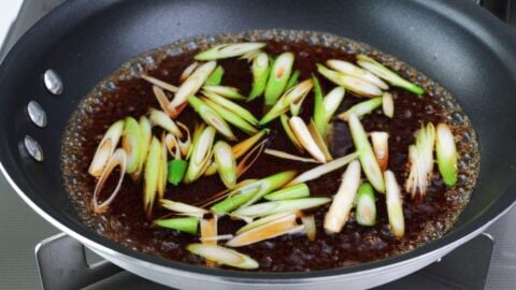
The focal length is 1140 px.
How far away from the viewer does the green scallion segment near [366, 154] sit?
57.5 centimetres.
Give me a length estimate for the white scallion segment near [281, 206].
4.7 centimetres.
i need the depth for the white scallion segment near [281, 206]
54.5 centimetres.
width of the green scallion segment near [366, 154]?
0.8 centimetres.
